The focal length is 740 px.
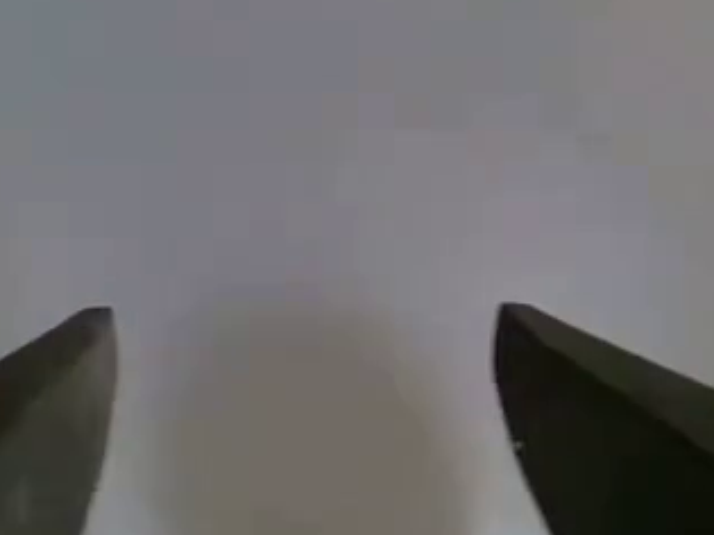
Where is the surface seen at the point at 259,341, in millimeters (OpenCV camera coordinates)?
(-23, 17, 172)

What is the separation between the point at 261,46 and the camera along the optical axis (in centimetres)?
14.3

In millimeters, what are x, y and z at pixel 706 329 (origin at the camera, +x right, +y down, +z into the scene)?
(75, 13, 174)

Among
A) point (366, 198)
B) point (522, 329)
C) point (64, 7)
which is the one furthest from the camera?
point (366, 198)

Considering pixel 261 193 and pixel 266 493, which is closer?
pixel 261 193

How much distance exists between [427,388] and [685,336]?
5.7cm

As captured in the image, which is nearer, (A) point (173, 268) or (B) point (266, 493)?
(A) point (173, 268)

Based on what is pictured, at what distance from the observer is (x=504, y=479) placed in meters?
0.191

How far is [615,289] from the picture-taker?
0.556 ft

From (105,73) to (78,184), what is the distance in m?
0.026

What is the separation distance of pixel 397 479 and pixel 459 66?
4.02 inches

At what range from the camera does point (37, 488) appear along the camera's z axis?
67mm

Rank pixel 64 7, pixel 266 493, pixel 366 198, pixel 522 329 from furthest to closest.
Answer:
pixel 266 493 → pixel 366 198 → pixel 64 7 → pixel 522 329

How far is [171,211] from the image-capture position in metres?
0.157

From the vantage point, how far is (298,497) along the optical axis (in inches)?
7.55

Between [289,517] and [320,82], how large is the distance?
0.371 ft

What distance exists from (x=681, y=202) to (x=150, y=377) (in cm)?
12.3

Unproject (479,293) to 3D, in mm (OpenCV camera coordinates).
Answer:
(26, 5, 168)

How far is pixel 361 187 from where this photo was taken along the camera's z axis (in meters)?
0.157

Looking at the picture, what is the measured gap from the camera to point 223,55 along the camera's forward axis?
5.63 inches

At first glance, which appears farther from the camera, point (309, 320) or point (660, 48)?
point (309, 320)

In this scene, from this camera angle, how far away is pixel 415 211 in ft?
0.523
